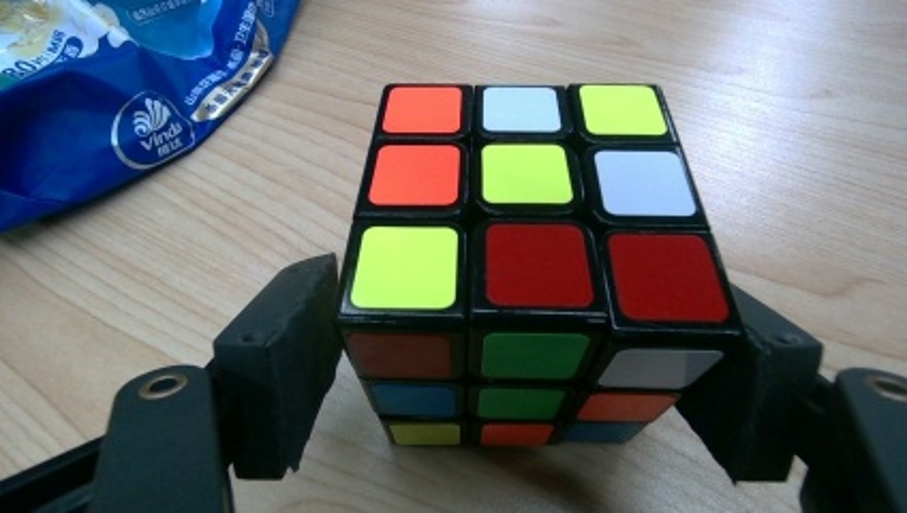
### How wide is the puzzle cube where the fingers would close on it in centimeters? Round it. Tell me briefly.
The true width of the puzzle cube is 5 centimeters.

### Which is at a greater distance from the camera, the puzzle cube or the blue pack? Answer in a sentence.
Of the puzzle cube and the blue pack, the more distant from the viewpoint is the blue pack.

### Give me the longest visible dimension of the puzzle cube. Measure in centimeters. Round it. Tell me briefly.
Lengthwise, the puzzle cube comes in at around 7 centimeters.

